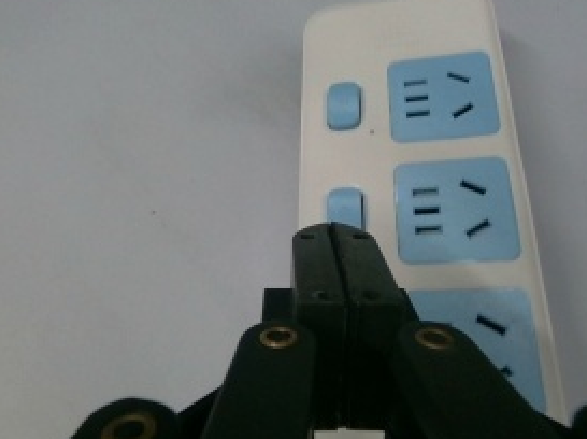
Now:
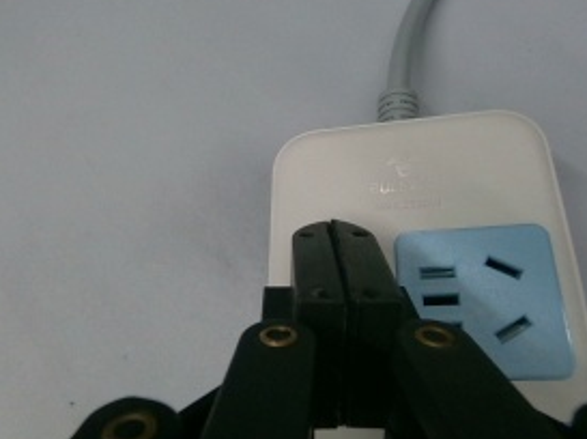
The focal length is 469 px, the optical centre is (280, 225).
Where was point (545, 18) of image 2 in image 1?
out of view
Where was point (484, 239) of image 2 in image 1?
[444, 64]
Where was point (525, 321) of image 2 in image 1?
[468, 108]
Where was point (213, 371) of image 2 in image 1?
[258, 183]
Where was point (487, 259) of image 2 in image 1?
[445, 75]
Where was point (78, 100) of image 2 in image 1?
[145, 14]
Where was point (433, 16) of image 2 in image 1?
out of view
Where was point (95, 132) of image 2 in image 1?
[161, 35]
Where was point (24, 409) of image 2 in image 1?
[119, 219]
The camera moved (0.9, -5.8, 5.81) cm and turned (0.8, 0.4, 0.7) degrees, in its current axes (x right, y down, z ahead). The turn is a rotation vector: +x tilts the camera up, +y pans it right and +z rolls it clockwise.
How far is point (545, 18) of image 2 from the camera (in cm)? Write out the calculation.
Same point in image 1: out of view, so can't triangulate
Depth ~ 15.8 cm
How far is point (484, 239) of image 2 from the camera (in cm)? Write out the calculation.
Same point in image 1: (444, 64)
Lens distortion: small
Without the rotation = (444, 64) rotated by (-0.8, -0.4, -0.7) degrees = (438, 70)
Shift in y = 70 - 239 = -169 px
Pixels from centre = 70 - 225 = -155 px
Depth = (focal length * move down - pixels from centre * move ahead) / shift = (469 * (-5.8) - (-155) * 5.81) / (-169) = (-2720.2 - (-900.55)) / (-169) = -1819.65 / (-169) = 10.8 cm
